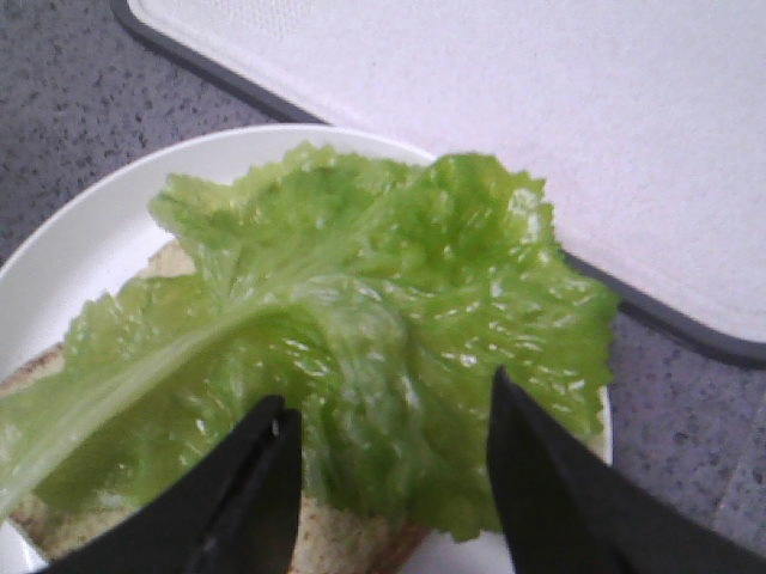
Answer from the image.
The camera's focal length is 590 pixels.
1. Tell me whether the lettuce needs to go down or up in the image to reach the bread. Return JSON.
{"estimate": "down"}
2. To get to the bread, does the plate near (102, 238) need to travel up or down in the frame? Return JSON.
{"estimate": "down"}
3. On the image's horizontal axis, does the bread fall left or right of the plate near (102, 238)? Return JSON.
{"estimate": "right"}
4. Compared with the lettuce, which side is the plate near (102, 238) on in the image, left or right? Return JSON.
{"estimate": "left"}
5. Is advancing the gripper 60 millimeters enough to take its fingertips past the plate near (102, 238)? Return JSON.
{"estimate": false}
